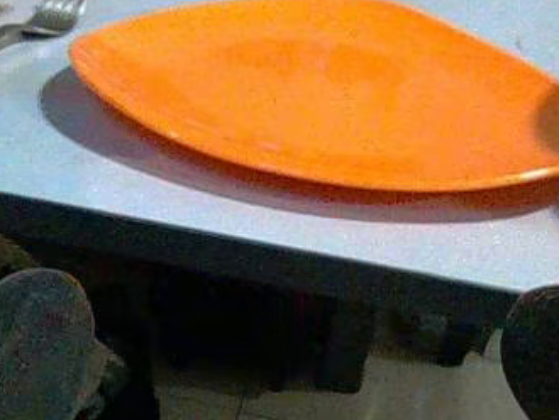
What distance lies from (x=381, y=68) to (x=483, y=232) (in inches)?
5.91

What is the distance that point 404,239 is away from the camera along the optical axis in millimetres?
231

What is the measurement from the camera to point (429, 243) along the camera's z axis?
231mm

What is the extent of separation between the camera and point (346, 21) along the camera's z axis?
0.408 meters

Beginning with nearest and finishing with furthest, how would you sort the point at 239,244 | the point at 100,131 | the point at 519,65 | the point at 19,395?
the point at 19,395 → the point at 239,244 → the point at 100,131 → the point at 519,65

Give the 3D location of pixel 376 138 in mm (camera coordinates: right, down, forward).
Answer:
(41, -30, 295)

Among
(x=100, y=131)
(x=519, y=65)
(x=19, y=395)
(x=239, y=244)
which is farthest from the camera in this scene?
(x=519, y=65)

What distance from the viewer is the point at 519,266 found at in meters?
0.226

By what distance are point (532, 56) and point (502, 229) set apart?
0.217 m

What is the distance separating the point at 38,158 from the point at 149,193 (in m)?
0.048

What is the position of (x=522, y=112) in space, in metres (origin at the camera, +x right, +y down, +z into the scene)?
(0.111, -0.044, 0.324)

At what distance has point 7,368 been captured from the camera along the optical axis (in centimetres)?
6.9

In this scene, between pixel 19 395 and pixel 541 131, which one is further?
pixel 541 131

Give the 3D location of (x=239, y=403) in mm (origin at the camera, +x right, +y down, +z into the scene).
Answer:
(-62, 302, 1039)

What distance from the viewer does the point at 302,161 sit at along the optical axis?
25.5 cm

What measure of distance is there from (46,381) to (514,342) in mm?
63

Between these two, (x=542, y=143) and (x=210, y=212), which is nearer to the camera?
(x=210, y=212)

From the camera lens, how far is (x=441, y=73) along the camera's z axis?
0.364m

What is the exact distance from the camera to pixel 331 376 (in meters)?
1.094

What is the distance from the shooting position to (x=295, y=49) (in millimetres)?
372

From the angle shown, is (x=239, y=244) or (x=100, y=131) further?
(x=100, y=131)

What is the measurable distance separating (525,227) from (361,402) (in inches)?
34.86

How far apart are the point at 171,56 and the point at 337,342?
0.785m
